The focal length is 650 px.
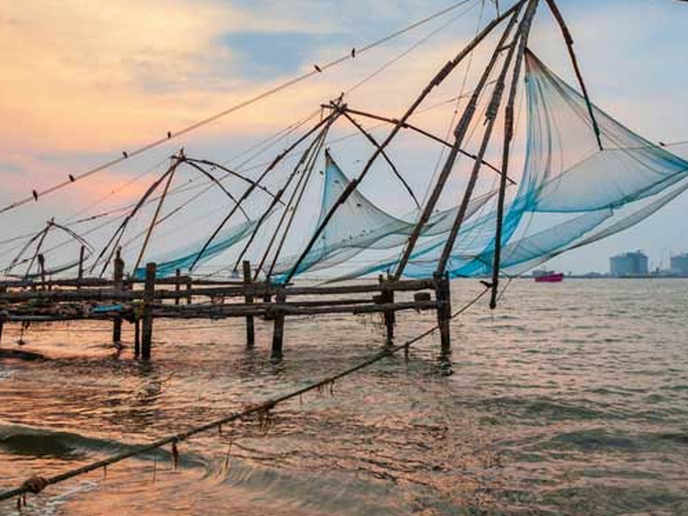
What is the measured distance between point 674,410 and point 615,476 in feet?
11.2

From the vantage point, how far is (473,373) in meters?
12.4

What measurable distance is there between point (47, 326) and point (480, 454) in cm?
2720

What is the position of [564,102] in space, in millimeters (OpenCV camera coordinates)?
(3181, -2227, 9223)

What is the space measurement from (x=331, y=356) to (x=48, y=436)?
847cm

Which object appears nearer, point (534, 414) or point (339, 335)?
point (534, 414)

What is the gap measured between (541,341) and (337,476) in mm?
14640

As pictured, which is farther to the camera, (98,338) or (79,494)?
(98,338)

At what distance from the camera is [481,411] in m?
8.72

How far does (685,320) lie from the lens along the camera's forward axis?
26.9 m

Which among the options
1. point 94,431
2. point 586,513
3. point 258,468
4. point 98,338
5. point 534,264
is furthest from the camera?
point 98,338

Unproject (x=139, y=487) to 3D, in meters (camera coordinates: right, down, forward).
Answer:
(-1.78, 2.01, 5.75)

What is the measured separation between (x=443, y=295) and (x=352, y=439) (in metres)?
6.24

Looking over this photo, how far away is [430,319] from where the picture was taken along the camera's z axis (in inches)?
1286

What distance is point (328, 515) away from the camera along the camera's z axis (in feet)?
16.3

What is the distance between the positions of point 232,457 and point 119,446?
1460 millimetres

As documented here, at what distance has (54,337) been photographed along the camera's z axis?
23780 millimetres

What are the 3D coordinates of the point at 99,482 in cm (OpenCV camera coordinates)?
(-219, 202, 594)

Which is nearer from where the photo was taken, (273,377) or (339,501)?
(339,501)

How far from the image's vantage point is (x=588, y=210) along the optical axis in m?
9.15

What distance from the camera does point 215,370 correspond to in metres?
13.7

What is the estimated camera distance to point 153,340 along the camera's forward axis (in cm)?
2283

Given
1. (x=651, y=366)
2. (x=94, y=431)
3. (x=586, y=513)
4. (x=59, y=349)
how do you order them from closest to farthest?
(x=586, y=513)
(x=94, y=431)
(x=651, y=366)
(x=59, y=349)
